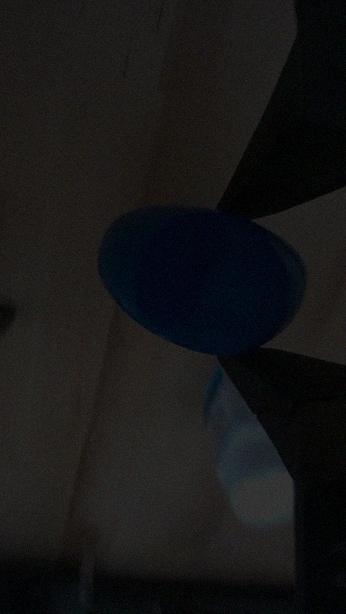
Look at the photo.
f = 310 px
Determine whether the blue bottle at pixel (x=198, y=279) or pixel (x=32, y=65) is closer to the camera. The nearer one is the blue bottle at pixel (x=198, y=279).
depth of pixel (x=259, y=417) 7.3 centimetres or so.
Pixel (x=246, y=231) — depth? The depth is 8.6 centimetres.
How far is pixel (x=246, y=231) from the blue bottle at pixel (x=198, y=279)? It comes to 1.9 centimetres.
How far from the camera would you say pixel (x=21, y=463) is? It's 24.3 centimetres away.
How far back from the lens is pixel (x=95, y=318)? Estimated at 19.8 centimetres.
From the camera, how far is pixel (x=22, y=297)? About 18.9 centimetres from the camera.
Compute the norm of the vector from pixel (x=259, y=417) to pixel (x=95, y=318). Close to 14.5 centimetres.
